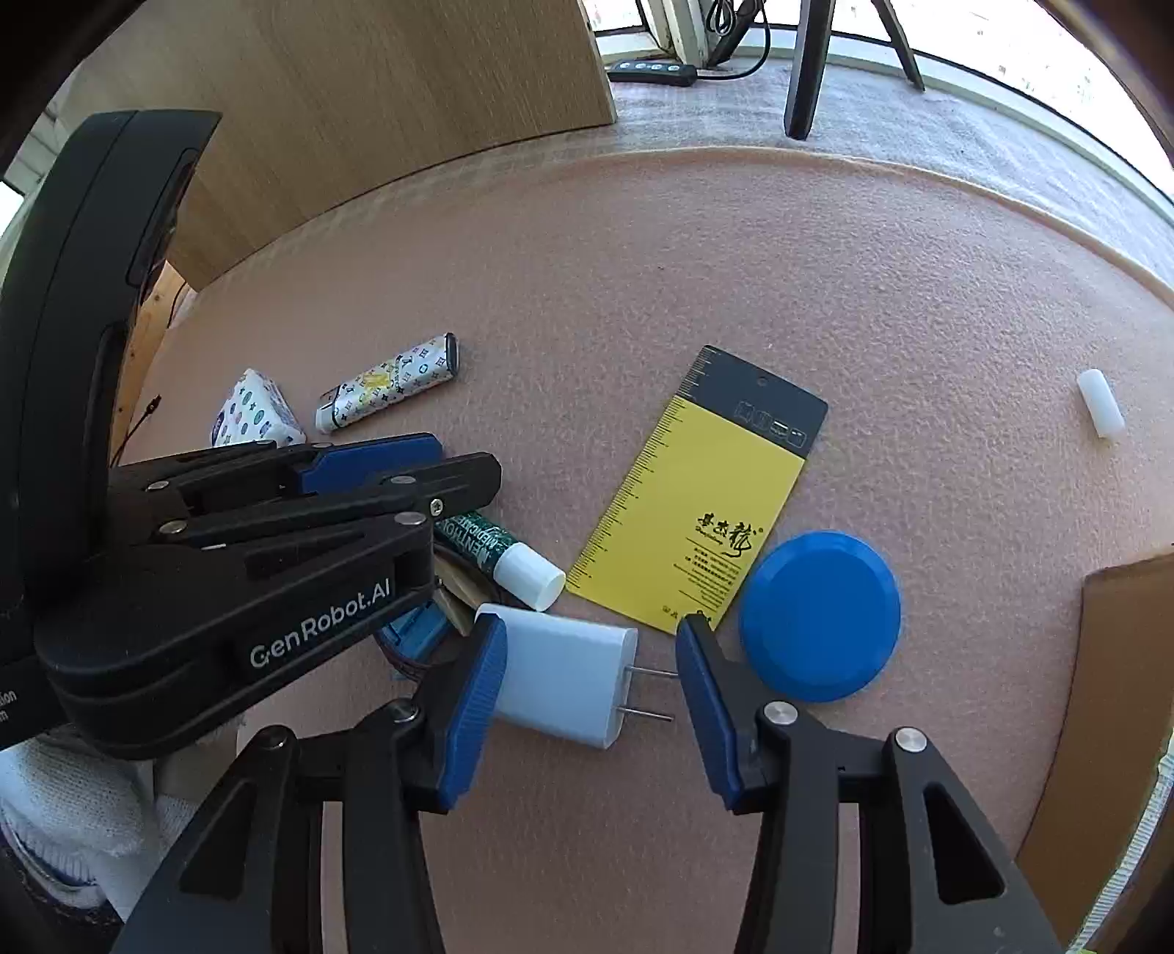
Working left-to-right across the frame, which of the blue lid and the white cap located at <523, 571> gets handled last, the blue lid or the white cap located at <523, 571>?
The blue lid.

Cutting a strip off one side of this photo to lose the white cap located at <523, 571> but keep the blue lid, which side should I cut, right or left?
Left.

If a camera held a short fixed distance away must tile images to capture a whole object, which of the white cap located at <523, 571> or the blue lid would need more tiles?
The blue lid.

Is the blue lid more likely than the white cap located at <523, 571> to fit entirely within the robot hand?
No.

